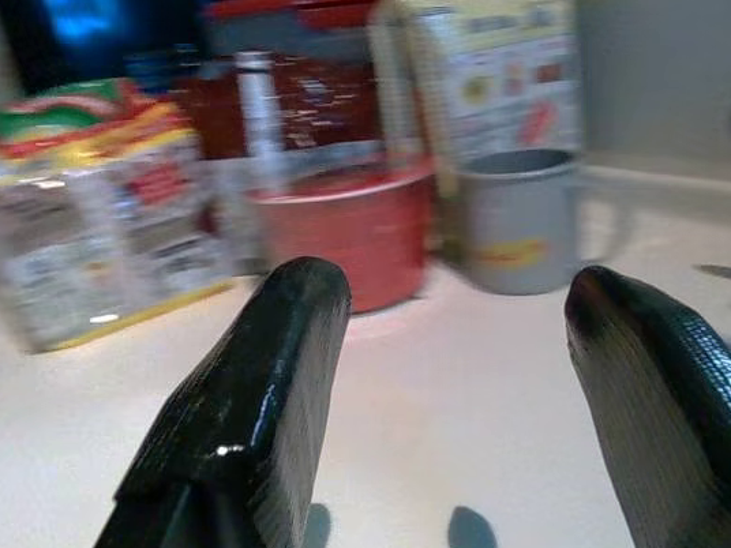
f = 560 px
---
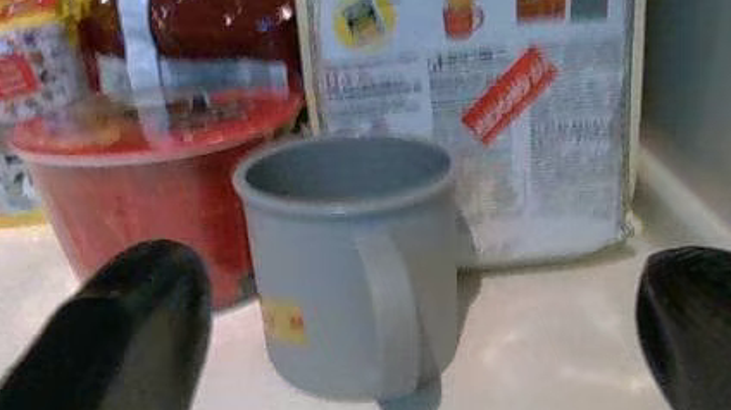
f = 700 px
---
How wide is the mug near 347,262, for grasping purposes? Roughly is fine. 8 cm
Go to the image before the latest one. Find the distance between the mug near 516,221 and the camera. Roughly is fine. 34 cm
